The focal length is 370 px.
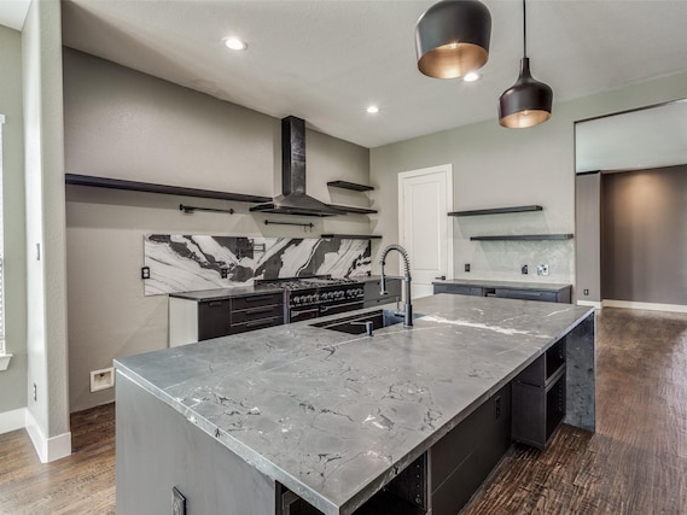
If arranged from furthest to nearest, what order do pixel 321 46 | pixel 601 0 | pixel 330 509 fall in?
pixel 321 46 → pixel 601 0 → pixel 330 509

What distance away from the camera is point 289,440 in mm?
779

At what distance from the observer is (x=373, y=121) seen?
438 centimetres

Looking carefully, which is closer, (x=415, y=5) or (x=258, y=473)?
(x=258, y=473)

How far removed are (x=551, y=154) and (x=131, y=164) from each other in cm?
412

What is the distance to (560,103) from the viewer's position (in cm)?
378

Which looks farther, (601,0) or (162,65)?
(162,65)

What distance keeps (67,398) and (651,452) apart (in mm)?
3557

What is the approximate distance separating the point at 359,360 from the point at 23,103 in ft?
10.0

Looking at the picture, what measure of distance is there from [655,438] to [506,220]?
254cm

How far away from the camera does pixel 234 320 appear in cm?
319

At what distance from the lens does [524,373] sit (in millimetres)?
2147

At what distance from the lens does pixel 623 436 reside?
233 centimetres

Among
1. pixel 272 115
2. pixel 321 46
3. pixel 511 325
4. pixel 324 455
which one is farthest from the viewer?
pixel 272 115

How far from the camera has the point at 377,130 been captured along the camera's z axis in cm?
474

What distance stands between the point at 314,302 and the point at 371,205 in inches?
90.6

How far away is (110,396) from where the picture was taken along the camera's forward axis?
3.09 m

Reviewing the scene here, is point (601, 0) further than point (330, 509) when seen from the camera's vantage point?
Yes

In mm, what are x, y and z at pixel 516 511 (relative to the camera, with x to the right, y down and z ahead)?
(822, 1209, 1705)

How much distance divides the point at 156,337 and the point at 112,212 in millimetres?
1122

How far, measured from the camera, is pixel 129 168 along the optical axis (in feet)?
10.4

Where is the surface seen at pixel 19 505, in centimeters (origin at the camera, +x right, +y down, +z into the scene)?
(-161, 124, 189)

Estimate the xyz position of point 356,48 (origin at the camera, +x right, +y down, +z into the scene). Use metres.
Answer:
(0.11, -1.60, 2.80)
